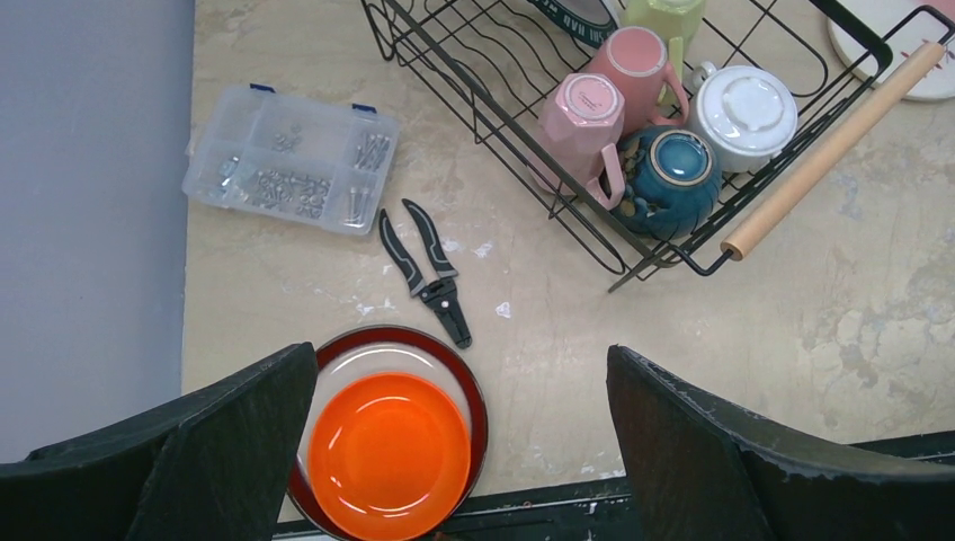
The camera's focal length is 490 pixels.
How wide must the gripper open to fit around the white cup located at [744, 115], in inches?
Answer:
4
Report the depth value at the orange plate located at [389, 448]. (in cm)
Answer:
47
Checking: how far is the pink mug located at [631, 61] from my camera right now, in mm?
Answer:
452
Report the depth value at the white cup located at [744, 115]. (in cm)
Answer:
50
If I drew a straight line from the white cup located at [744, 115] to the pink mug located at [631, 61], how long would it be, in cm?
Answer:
14
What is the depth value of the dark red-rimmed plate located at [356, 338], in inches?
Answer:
19
